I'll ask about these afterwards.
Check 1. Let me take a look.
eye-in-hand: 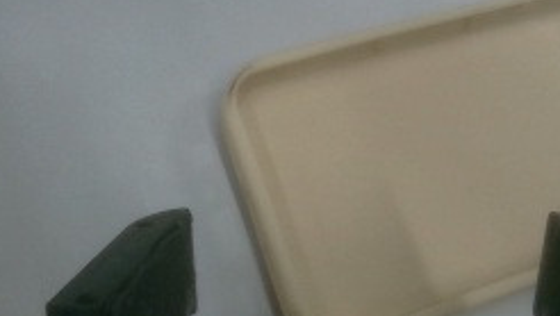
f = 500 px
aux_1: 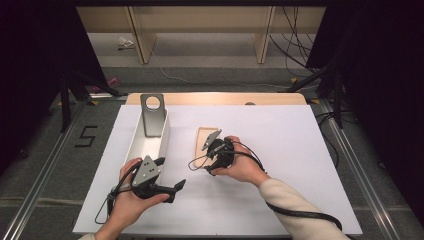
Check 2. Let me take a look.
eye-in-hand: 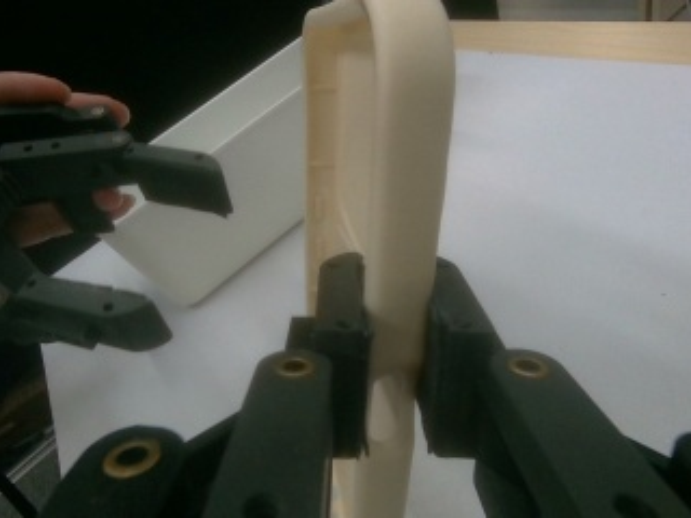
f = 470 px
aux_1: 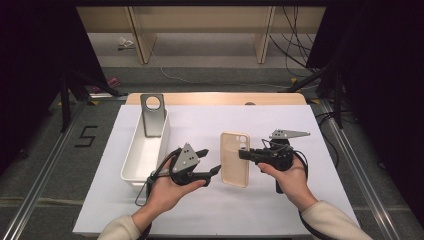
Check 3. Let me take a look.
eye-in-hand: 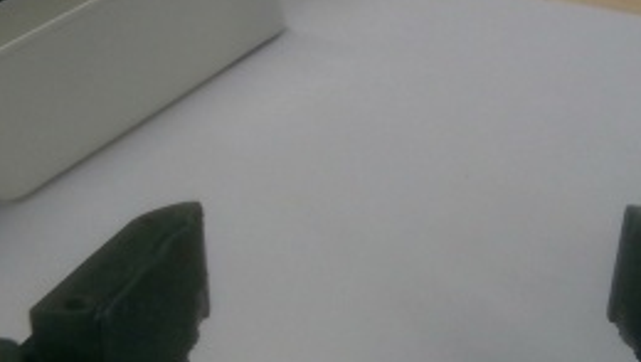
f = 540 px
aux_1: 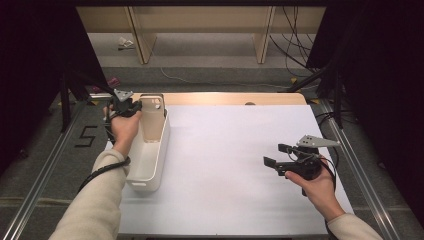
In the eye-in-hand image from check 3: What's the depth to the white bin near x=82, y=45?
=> That's 36.5 cm.
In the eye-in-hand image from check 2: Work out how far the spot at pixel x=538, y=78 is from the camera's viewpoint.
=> It's roughly 39.5 cm from the lens.
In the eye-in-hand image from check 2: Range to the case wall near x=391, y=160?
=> I'd say 7.4 cm.
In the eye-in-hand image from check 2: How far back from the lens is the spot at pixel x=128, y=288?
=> Its depth is about 42.0 cm.
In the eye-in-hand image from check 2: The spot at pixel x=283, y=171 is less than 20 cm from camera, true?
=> no
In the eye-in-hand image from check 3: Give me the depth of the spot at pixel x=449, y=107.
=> 33.3 cm, roughly.
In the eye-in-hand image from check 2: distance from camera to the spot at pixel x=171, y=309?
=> It's about 37.3 cm away.
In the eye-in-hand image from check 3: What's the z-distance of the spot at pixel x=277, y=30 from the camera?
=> I'd estimate 46.2 cm.
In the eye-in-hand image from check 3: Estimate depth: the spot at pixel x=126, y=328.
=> Estimated at 7.0 cm.
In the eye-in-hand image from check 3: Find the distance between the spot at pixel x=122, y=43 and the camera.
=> The spot at pixel x=122, y=43 sits about 38.0 cm away.
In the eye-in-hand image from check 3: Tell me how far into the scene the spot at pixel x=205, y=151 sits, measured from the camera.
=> The spot at pixel x=205, y=151 sits about 36.7 cm away.
